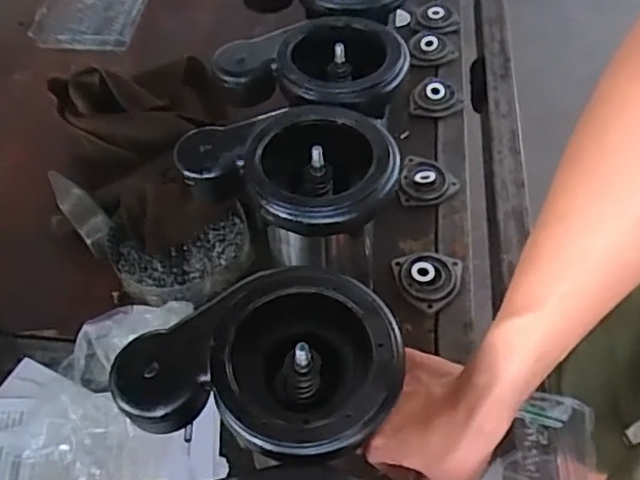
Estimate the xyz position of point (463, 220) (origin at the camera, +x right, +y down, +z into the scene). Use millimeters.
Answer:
(155, -22, 646)

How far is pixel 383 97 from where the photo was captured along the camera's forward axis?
0.51m

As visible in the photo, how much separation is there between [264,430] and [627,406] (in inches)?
15.04

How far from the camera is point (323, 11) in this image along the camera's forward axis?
583 mm

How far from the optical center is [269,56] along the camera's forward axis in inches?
21.05

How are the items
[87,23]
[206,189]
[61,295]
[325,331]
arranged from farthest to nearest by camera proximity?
[87,23] → [61,295] → [206,189] → [325,331]

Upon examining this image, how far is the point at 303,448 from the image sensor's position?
1.075ft

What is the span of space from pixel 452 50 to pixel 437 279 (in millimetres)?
382

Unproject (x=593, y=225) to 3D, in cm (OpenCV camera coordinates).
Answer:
(13.8, -0.8, 30.2)

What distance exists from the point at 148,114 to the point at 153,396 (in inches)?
17.10

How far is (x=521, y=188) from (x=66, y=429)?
0.51m

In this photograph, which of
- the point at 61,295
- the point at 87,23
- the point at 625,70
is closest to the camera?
the point at 625,70

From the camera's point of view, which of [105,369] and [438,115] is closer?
[105,369]

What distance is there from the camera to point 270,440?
0.33 metres

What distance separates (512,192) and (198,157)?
37.1 centimetres

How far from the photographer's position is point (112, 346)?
54.0 cm

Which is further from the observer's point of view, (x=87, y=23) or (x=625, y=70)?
(x=87, y=23)

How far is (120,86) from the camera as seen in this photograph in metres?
0.72

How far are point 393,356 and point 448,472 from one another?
101 millimetres

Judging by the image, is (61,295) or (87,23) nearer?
(61,295)

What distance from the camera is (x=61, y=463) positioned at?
0.50 metres

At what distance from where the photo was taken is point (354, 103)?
0.50 m

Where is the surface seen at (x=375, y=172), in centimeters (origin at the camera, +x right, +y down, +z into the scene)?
(4.0, -4.8, 43.1)
